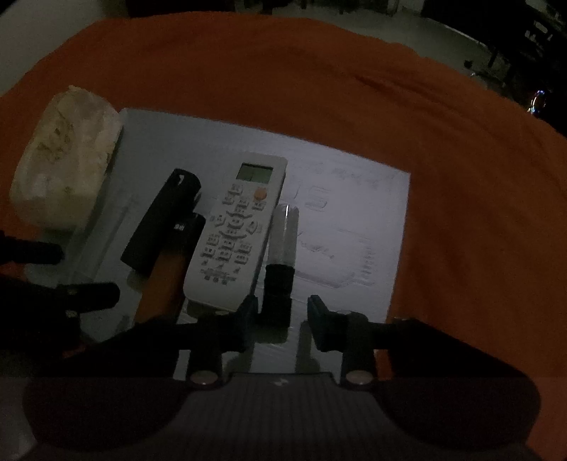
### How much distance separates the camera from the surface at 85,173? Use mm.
Depth: 199 mm.

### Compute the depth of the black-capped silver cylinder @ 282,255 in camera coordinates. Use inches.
7.3 in, roughly.

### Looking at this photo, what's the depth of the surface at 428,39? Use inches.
It's roughly 55.1 in from the lens.

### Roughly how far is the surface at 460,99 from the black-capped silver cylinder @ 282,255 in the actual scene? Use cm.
Looks like 41.4 cm.

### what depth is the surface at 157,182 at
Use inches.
Maybe 8.7 in.

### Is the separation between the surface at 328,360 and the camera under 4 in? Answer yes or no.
No

